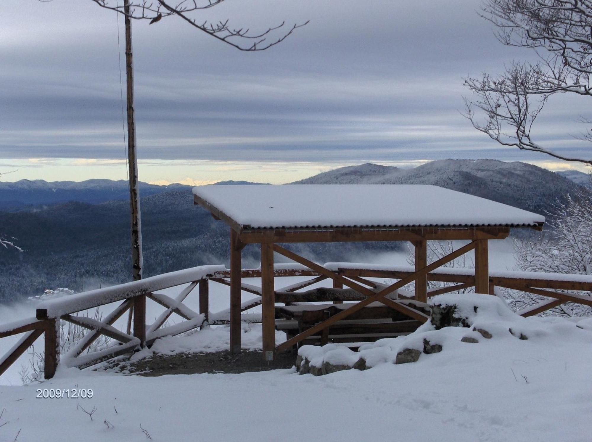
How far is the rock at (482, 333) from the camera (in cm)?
541.0
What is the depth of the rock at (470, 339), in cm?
532.8
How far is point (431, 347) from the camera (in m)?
5.363
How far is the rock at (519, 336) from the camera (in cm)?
537.5
